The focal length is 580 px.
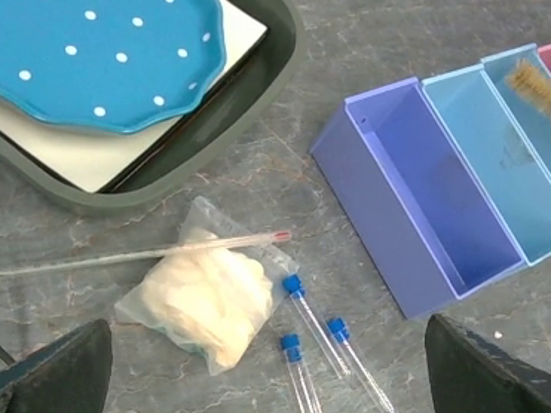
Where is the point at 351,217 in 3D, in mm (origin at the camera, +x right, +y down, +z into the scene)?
(62, 10, 478)

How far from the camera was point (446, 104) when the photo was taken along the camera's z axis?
1.768 ft

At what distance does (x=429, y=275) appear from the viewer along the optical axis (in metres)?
0.417

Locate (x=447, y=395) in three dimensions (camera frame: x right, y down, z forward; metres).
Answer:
(0.039, 0.043, 0.128)

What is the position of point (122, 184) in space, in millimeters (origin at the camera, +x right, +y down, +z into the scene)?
(-106, -14, 405)

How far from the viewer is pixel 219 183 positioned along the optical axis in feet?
1.504

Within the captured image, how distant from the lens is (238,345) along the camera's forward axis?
0.383 metres

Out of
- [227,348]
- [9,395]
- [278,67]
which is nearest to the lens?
[9,395]

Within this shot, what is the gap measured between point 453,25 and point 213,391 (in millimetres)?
460

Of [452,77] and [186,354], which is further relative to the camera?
[452,77]

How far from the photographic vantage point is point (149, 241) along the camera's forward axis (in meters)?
0.420

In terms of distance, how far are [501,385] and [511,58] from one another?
49.4cm

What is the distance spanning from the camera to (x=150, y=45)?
1.413 ft

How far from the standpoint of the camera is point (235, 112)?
1.567ft

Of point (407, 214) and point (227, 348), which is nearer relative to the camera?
point (227, 348)

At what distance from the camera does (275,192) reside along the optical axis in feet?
1.549

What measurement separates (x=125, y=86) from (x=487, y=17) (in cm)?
43.8

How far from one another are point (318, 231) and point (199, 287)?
0.125 m

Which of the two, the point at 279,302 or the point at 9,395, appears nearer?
the point at 9,395

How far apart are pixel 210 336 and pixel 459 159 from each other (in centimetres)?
23.5

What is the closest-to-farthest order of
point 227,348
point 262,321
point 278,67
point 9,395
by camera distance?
point 9,395, point 227,348, point 262,321, point 278,67

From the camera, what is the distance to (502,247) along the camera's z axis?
44.5 centimetres

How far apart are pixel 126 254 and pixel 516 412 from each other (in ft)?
1.092
